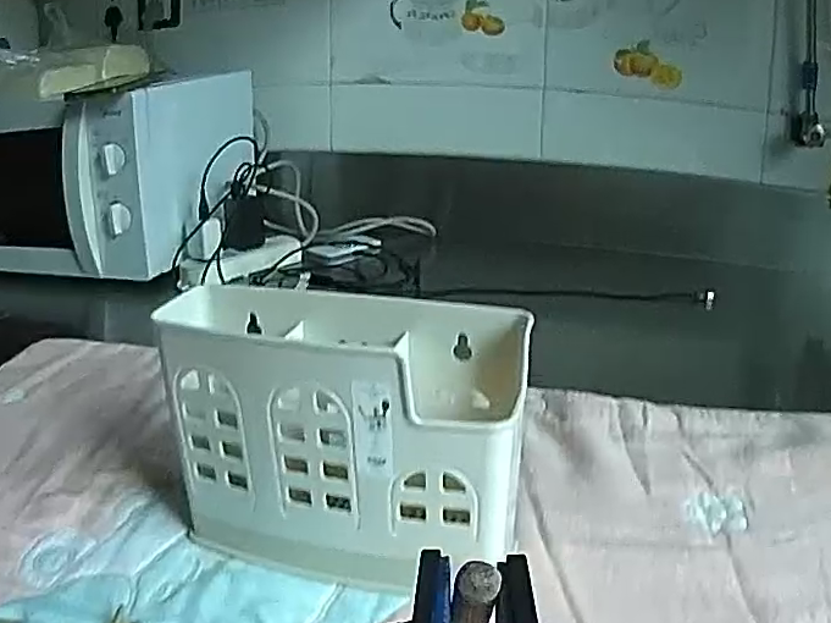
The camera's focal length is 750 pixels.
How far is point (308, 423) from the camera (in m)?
0.365
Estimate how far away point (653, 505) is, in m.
0.476
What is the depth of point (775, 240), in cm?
103.6
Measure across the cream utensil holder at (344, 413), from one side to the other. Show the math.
Physical size: about 15.8 cm
Opposite edges: (318, 578), (349, 294)
Size in the image = sqrt((349 - 318)^2 + (578 - 294)^2) = 286 px
